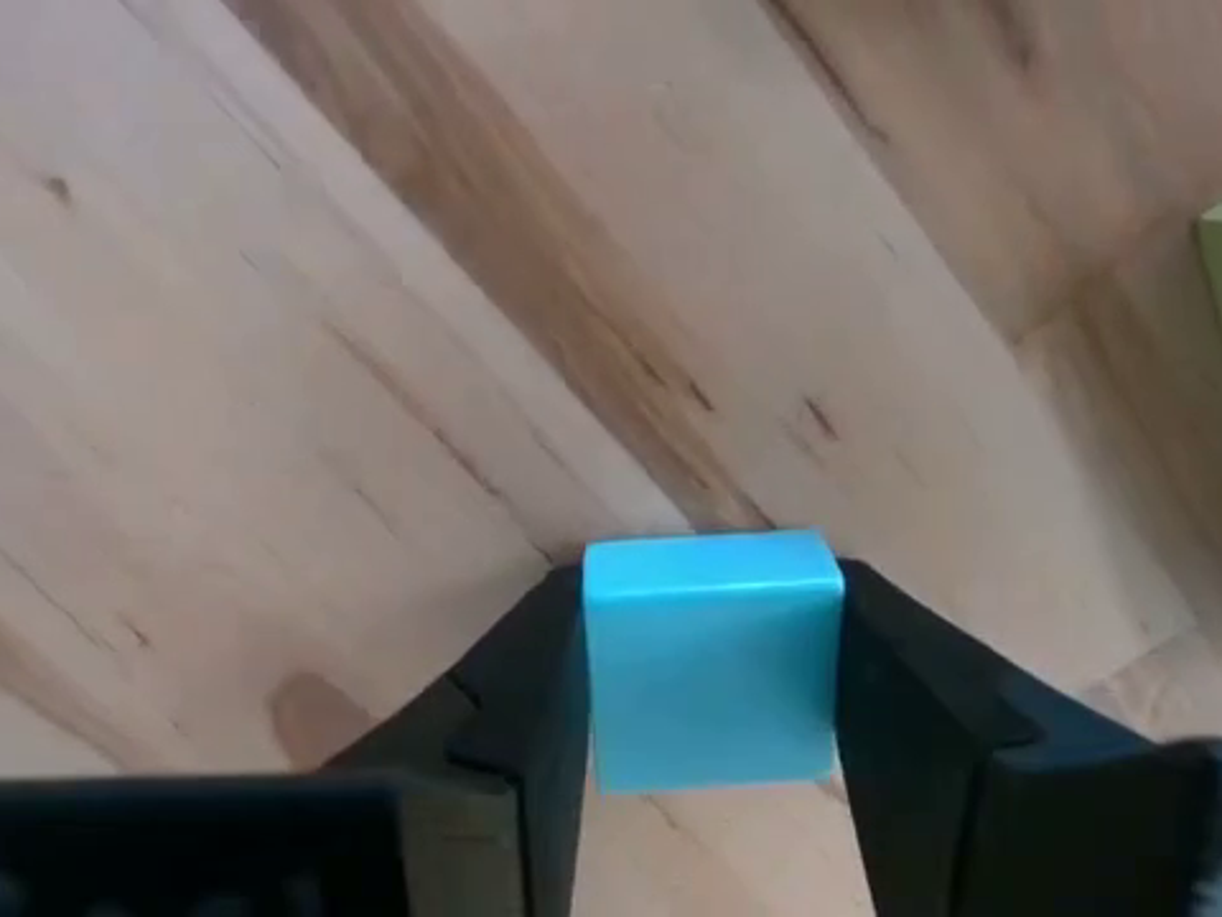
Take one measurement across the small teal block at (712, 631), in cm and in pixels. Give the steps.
Real span ≈ 3.1 cm
Edge pixels: (708, 537), (721, 786)
Apparent span = sqrt((721 - 708)^2 + (786 - 537)^2) = 249 px
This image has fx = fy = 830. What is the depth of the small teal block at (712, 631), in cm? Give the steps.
Distance from the camera = focal length * real span / apparent span = 830 * 3.1 / 249 = 10.3 cm
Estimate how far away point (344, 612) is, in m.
0.117
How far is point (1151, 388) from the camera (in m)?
0.101
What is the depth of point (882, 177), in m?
0.093
